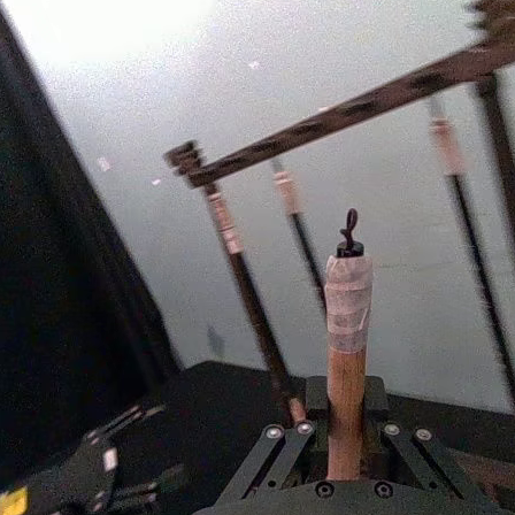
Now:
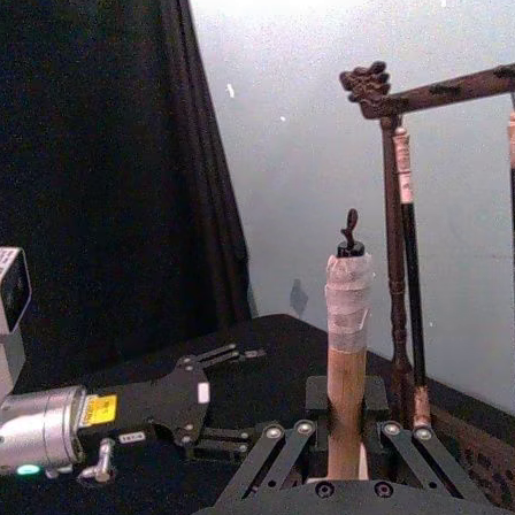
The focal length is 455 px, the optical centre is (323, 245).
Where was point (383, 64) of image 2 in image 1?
[192, 143]
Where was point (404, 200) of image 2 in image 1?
[233, 251]
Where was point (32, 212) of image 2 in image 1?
out of view
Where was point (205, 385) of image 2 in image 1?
[111, 452]
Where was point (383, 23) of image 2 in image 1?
[215, 88]
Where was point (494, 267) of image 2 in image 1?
hidden
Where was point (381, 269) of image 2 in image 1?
[273, 300]
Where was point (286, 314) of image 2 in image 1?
[210, 360]
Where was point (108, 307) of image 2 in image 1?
[25, 403]
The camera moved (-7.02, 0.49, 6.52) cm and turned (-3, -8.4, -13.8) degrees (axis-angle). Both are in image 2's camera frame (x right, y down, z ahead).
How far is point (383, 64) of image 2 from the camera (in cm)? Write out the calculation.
Match in image 1: (192, 143)
Lens distortion: small
With the camera's turn undone = (192, 143) rotated by (3, 8.4, 13.8) degrees = (290, 101)
Parallax in x = 290 − 383 = -93 px
Pixels from centre = 290 − 323 = -33 px
Depth = (focal length × move right − pixels from centre × move ahead) / parallax = (455 × (-7.02) − (-33) × 6.52) / (-93) = (-3194.1 − (-215.16)) / (-93) = -2978.94 / (-93) = 32.0 cm
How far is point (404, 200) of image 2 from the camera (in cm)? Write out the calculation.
Match in image 1: (233, 251)
Lens distortion: small
With the camera's turn undone = (233, 251) rotated by (3, 8.4, 13.8) degrees = (304, 214)
Parallax in x = 304 − 404 = -100 px
Pixels from centre = 304 − 323 = -19 px
Depth = (focal length × move right − pixels from centre × move ahead) / parallax = (455 × (-7.02) − (-19) × 6.52) / (-100) = (-3194.1 − (-123.88)) / (-100) = -3070.22 / (-100) = 30.7 cm
